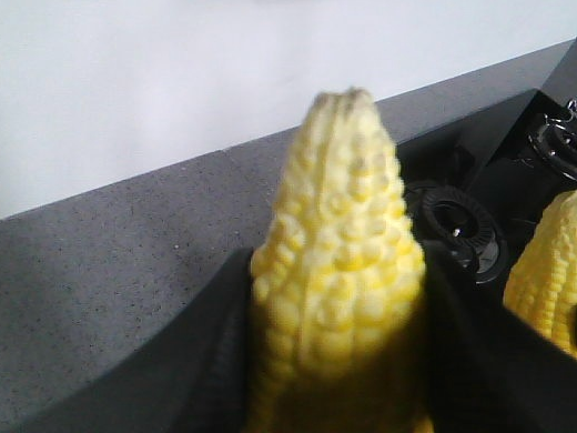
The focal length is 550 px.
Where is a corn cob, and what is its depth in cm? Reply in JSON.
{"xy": [338, 233], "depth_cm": 9.8}
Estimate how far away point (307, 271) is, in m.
0.098
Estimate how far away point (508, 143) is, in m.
0.976
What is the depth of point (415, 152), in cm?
86.5
